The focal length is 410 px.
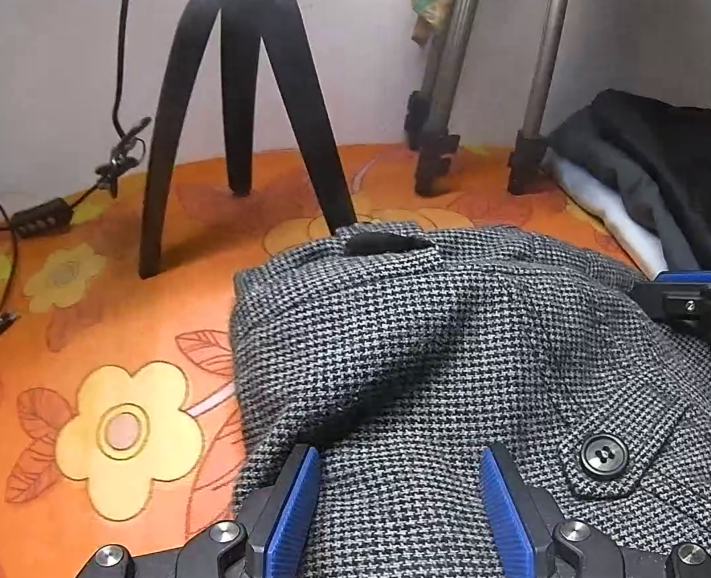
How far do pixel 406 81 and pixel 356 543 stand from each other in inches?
12.25

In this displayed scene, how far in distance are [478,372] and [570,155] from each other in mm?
248

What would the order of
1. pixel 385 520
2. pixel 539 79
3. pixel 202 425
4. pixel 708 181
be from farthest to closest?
pixel 539 79, pixel 708 181, pixel 202 425, pixel 385 520

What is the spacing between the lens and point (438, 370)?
0.387ft

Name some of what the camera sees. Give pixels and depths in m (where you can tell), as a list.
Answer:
- black button (602, 456)
- orange floral cover (95, 384): 0.149 m
- black tripod (240, 86): 0.189 m

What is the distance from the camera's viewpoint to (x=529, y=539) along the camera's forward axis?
65 millimetres

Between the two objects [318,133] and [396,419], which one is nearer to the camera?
[396,419]

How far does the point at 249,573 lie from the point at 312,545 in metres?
0.028

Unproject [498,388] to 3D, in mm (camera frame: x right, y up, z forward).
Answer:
(43, -30, 116)

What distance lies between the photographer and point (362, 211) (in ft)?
0.817

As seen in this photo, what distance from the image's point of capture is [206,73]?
0.959 ft

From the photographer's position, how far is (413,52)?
0.902ft

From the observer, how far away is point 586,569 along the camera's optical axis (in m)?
0.052

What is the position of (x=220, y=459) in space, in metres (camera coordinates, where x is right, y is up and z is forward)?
(-0.049, -0.058, 0.131)

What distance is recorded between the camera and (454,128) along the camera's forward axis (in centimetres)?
34.1

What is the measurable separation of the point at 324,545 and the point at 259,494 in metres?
0.020

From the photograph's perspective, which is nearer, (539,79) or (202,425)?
(202,425)

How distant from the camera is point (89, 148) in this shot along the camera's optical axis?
0.888 ft
